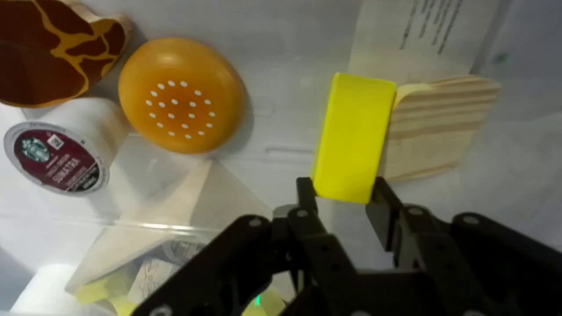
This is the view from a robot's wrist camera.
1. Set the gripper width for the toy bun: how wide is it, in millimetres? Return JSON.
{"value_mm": 68}
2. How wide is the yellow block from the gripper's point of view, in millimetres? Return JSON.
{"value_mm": 30}
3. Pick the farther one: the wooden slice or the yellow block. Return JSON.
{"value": "wooden slice"}
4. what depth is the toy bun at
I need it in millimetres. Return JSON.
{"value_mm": 175}
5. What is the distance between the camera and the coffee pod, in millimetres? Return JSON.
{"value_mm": 171}
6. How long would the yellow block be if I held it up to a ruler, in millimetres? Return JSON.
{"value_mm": 60}
